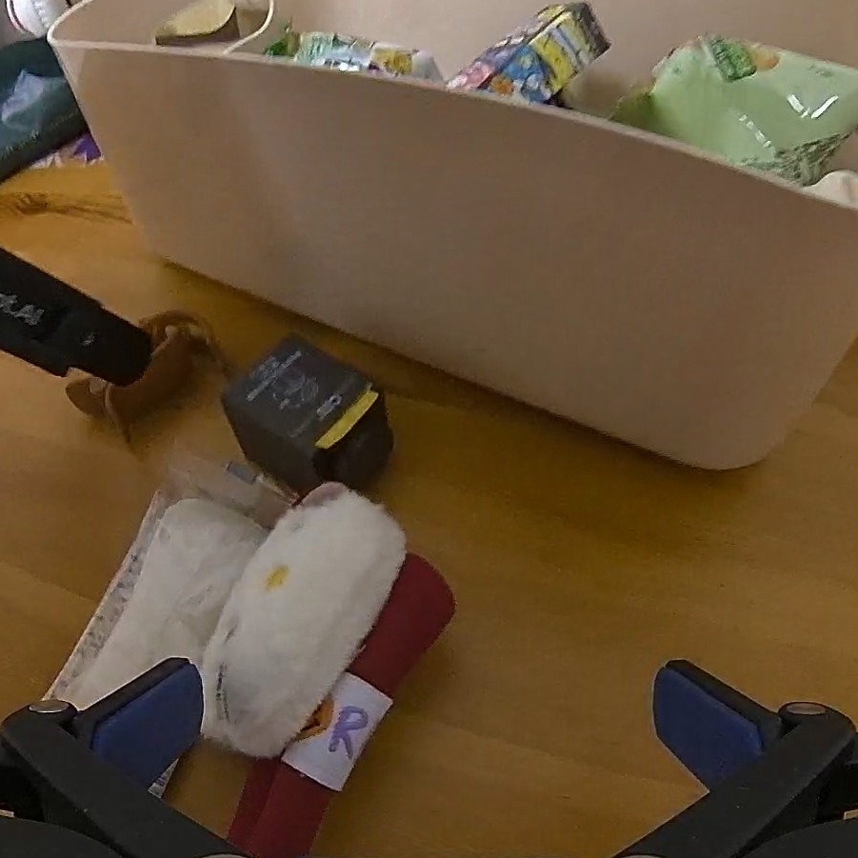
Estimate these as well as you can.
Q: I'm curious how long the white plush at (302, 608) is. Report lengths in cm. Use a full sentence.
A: The actual length of the white plush at (302, 608) is close to 7cm.
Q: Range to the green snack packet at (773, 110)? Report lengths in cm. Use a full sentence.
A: The green snack packet at (773, 110) appears at a camera distance of 20cm.
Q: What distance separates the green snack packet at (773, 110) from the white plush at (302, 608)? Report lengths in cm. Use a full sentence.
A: From the green snack packet at (773, 110) to the white plush at (302, 608) it is 22cm.
